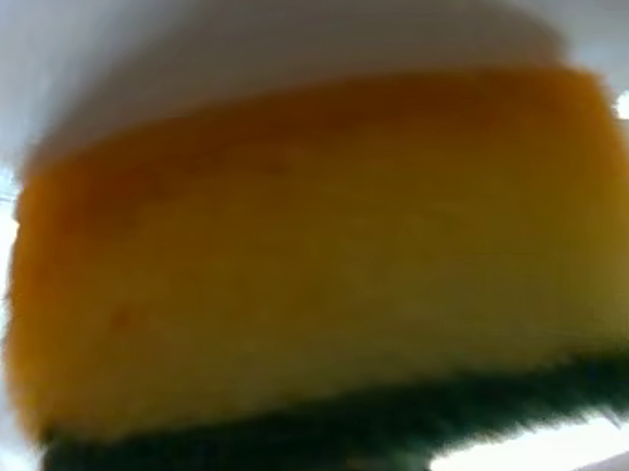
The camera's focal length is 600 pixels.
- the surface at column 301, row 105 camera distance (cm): 8
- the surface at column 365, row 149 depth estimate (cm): 8
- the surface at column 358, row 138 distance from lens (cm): 8
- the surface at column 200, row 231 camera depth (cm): 8
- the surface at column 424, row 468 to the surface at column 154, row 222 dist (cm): 5
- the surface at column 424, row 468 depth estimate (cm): 7
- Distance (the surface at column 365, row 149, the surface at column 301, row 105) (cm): 1
